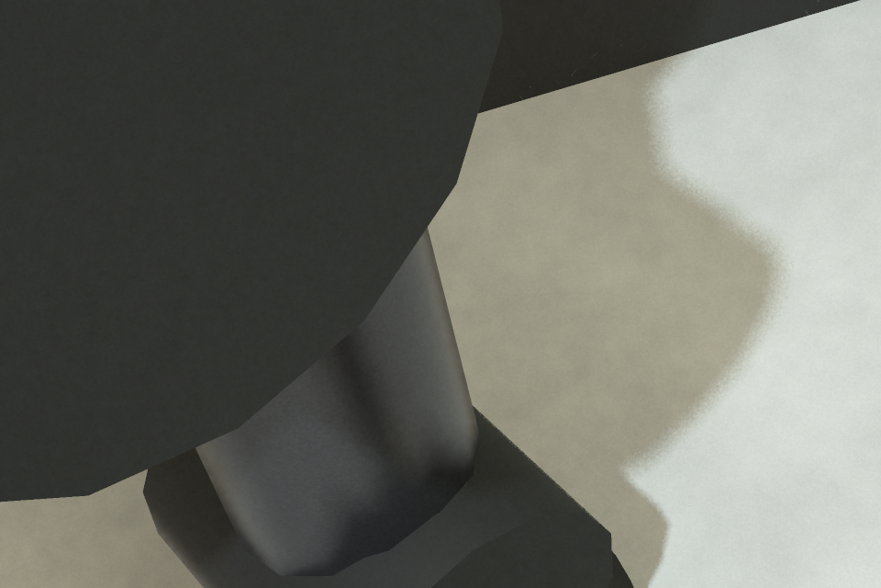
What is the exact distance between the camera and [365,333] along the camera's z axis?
353 millimetres

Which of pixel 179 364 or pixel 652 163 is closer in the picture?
pixel 179 364

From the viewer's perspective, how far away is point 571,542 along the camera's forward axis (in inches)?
16.93

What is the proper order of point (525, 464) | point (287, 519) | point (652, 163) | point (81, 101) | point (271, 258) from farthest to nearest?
point (652, 163) > point (525, 464) > point (287, 519) > point (271, 258) > point (81, 101)

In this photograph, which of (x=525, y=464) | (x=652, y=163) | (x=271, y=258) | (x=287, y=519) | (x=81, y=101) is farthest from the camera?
(x=652, y=163)

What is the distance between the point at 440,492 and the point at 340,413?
0.169 ft

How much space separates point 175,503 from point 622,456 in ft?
0.62

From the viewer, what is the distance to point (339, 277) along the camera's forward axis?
0.20 metres

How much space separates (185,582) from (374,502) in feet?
0.78

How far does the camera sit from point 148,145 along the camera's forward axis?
0.543ft

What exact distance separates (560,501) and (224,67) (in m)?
0.27

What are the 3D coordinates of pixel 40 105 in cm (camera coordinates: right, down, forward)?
(-3.6, -1.7, 15.5)

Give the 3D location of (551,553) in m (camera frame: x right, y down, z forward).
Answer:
(0.027, 0.064, 0.426)

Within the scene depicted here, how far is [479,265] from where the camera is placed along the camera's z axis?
2.133ft

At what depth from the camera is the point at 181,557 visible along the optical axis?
0.47 meters

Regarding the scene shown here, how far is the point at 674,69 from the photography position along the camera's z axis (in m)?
0.68

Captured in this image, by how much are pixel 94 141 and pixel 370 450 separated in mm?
224

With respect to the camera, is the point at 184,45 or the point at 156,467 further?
the point at 156,467

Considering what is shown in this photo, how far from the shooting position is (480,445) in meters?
0.43

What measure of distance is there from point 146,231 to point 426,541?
0.24m

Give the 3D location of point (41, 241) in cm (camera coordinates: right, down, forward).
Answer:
(-3.8, -0.5, 16.4)

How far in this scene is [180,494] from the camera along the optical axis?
0.45m
